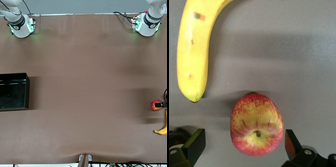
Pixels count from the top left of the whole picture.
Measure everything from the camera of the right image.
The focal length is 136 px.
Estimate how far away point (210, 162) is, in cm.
24.0
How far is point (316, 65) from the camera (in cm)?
20.2
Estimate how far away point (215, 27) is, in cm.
17.5
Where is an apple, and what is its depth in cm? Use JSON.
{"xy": [257, 129], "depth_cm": 15.2}
